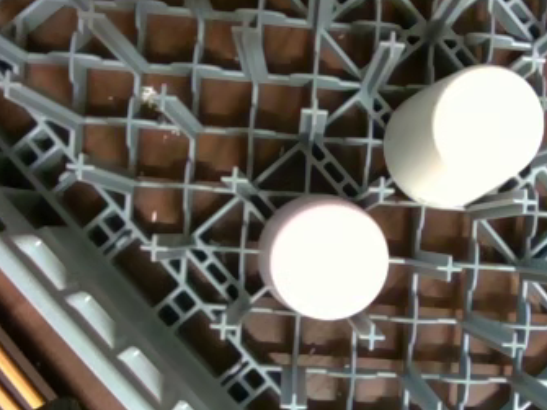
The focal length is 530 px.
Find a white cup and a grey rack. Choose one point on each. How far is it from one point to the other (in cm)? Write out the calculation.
White cup: pixel (464, 129), depth ≈ 25.8 cm
Grey rack: pixel (508, 13), depth ≈ 34.4 cm
Difference in the image plane ≈ 10.7 cm
Depth difference = 34.4 - 25.8 = 8.6 cm
Total distance = sqrt(difference in the image plane^2 + depth difference^2) = sqrt(10.7^2 + 8.6^2) = 13.7 cm
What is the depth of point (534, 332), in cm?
36.8
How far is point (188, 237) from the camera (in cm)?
33.7
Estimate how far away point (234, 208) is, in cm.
34.2
